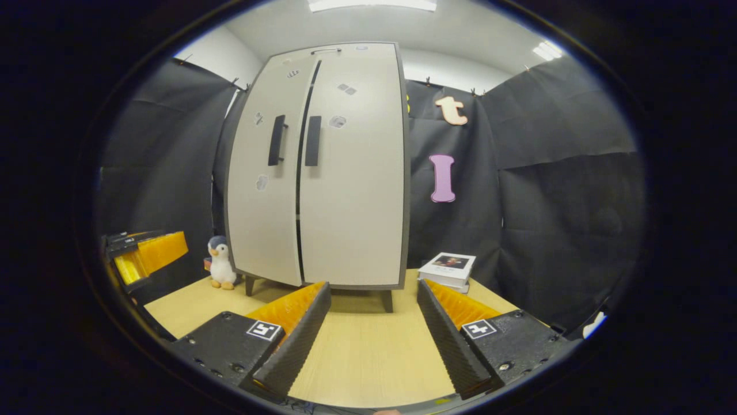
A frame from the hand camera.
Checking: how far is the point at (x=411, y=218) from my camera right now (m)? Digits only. 0.944
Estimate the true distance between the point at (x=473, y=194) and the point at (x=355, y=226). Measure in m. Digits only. 0.852
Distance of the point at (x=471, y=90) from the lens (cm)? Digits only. 91.7
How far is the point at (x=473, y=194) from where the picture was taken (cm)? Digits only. 95.1
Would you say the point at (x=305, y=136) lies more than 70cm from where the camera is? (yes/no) no
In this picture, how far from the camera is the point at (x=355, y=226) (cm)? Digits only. 41.3
